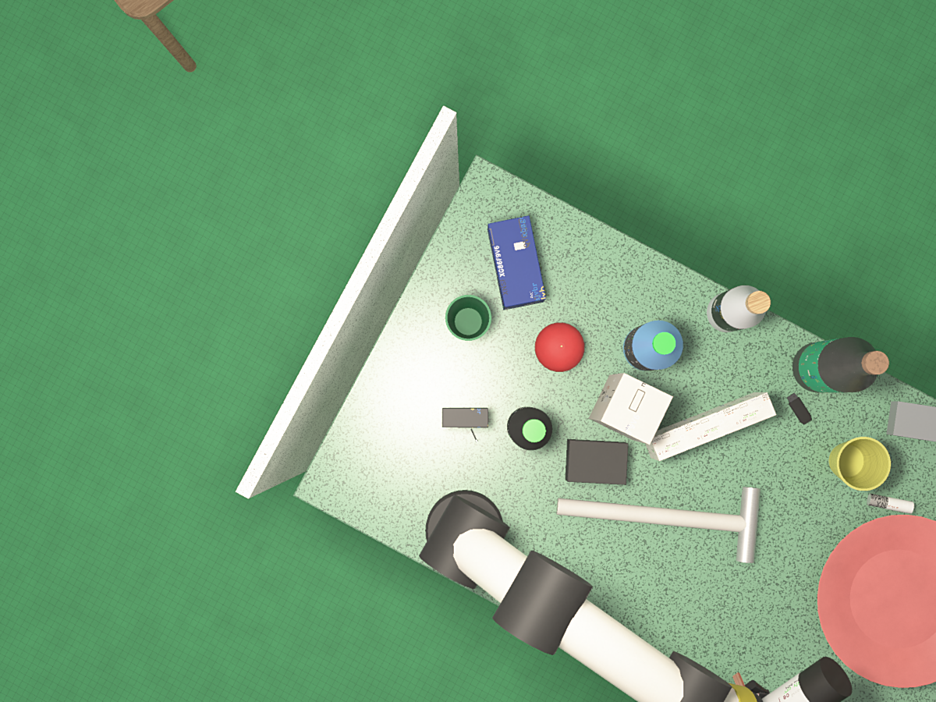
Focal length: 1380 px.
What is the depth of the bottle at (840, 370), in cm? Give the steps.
Real size: about 7.3 cm
Opposite edges: (840, 338), (840, 391)
Apparent size = 391 - 338 = 53 px
Depth = focal length * real size / apparent size = 1380 * 7.3 / 53 = 190.1 cm
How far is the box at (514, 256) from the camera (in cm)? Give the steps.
Real size: about 12.6 cm
Opposite edges: (507, 220), (524, 305)
Apparent size = sqrt((524 - 507)^2 + (305 - 220)^2) = 87 px
Depth = focal length * real size / apparent size = 1380 * 12.6 / 87 = 199.9 cm
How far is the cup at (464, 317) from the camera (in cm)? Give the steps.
Real size: about 6.6 cm
Opposite edges: (445, 317), (491, 317)
Apparent size = 491 - 445 = 46 px
Depth = focal length * real size / apparent size = 1380 * 6.6 / 46 = 198.0 cm
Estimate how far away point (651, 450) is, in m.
2.011
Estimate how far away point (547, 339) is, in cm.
200.4
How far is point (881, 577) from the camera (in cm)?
205.1
